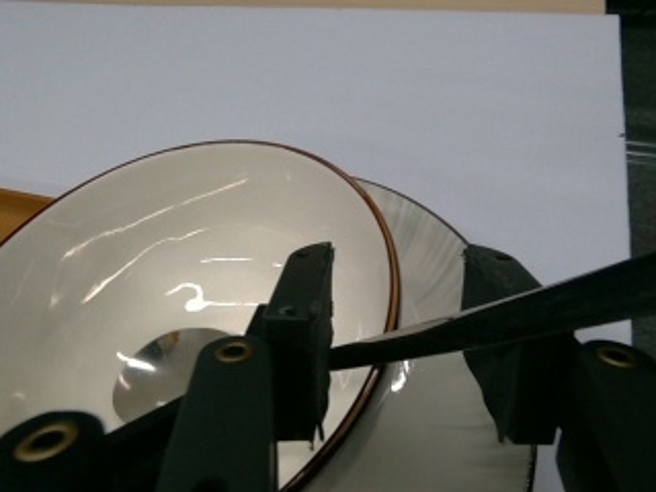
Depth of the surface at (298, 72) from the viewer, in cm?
Approximately 30.3 cm.
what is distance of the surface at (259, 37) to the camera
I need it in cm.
It's 34.2 cm away.
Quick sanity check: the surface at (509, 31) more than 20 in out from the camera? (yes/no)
no
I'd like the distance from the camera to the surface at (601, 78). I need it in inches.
I'd estimate 9.8 in.
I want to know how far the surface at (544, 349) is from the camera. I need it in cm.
6.9 cm, roughly.
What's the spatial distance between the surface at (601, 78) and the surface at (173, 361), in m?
Close to 0.271 m.
